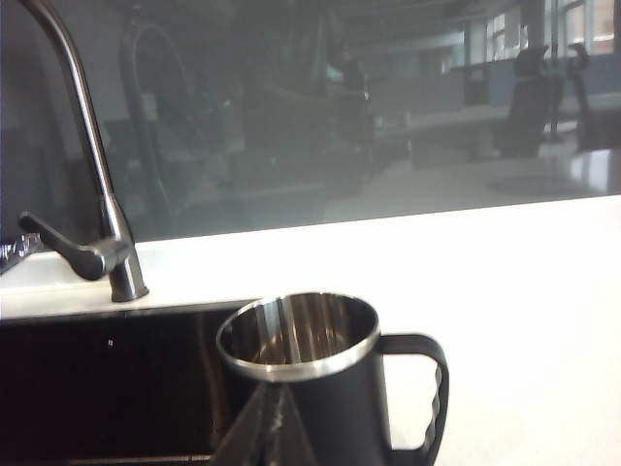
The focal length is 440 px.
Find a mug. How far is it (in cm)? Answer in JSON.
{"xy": [315, 344], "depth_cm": 26.9}
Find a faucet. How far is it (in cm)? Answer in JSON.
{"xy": [111, 256], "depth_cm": 54.4}
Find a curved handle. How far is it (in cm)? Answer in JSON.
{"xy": [423, 345], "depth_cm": 21.8}
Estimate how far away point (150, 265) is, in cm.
65.7
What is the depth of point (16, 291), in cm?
67.1
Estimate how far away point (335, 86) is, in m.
0.58
